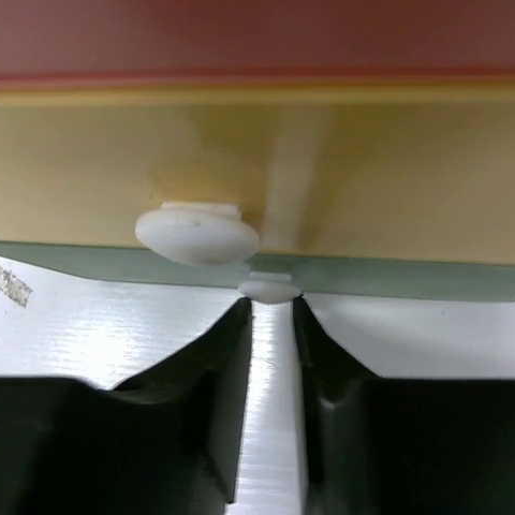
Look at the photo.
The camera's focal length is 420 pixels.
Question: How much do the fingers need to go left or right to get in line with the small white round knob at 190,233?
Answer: Left 1.2 centimeters.

